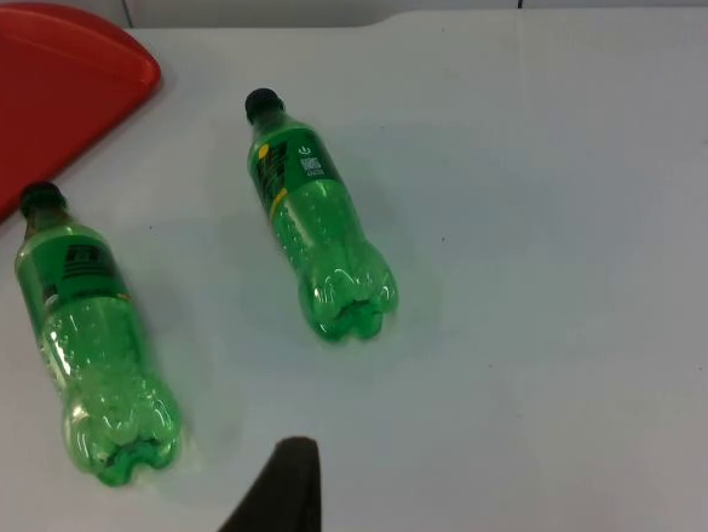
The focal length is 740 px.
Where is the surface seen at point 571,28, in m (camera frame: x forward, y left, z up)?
(0.695, -0.201, 0.219)

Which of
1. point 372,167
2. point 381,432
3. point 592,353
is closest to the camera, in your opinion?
point 381,432

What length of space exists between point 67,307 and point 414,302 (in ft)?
0.70

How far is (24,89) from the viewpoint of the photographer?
672 millimetres

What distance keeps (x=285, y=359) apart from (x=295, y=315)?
0.114ft

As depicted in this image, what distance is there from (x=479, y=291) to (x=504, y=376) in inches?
2.67

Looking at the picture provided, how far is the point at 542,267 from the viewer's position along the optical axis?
1.651 ft

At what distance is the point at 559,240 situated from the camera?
20.41 inches

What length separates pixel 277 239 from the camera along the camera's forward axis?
1.749 ft

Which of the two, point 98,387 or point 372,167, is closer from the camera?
point 98,387

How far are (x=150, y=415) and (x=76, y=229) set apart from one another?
14.1 centimetres

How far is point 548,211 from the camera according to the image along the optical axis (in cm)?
53.8

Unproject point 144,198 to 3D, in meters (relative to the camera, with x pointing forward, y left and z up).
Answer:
(0.574, 0.162, 0.052)

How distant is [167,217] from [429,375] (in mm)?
239

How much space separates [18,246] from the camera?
0.55 m

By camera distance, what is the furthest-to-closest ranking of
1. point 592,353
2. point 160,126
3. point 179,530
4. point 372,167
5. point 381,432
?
1. point 160,126
2. point 372,167
3. point 592,353
4. point 381,432
5. point 179,530

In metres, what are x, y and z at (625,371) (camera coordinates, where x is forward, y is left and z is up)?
(0.444, -0.163, -0.063)

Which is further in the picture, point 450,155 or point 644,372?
point 450,155

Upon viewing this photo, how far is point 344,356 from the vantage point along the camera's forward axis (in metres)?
0.46

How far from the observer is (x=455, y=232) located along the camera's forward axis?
1.738 ft

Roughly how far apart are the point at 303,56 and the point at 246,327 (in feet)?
1.03

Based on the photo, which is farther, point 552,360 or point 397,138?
point 397,138

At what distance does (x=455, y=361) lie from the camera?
45.6 centimetres
